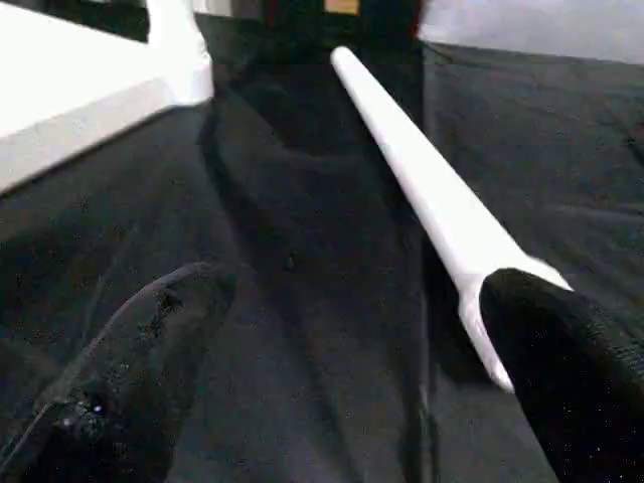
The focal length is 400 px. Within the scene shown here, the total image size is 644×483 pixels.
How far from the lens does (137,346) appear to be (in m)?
0.07

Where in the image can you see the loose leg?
(424, 181)

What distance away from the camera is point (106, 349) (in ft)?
0.21

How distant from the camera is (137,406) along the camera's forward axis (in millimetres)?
61

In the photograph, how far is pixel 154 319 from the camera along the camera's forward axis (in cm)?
7.2

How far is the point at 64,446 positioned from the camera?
0.165ft

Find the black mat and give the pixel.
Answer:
(301, 200)

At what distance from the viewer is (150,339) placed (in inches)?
2.70
